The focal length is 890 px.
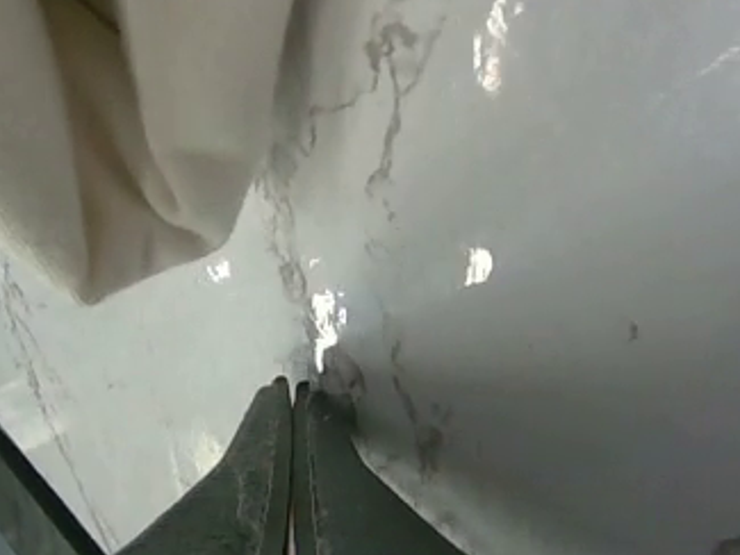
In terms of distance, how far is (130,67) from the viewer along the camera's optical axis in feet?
0.329

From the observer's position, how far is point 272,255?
14.0 centimetres

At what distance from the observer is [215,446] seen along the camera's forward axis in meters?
0.197

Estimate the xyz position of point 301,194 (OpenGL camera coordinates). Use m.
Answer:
(-0.010, 0.012, -0.127)

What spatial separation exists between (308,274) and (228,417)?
60mm

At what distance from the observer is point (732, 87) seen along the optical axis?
0.074 m

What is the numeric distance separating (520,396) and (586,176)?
0.033 meters

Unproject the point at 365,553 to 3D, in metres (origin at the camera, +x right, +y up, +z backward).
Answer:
(0.000, -0.025, -0.080)

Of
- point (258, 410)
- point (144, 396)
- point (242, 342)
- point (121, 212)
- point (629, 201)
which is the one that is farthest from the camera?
point (144, 396)

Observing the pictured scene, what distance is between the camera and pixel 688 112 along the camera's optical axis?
3.04 inches

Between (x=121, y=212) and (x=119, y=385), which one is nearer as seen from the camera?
(x=121, y=212)

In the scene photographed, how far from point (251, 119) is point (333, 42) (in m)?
0.014

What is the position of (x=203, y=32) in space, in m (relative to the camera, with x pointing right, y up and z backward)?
(-0.018, 0.027, -0.096)

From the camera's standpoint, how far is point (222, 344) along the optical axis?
0.170m

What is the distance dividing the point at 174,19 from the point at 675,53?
51mm

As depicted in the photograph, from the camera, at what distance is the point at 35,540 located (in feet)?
1.434

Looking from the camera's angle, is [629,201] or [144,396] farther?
[144,396]

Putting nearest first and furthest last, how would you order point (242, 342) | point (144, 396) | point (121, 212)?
point (121, 212), point (242, 342), point (144, 396)

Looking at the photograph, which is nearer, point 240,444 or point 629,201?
point 629,201

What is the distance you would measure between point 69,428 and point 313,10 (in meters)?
0.227

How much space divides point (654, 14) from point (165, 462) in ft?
0.614

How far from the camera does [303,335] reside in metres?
0.144

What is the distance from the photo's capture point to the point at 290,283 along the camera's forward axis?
0.458 feet
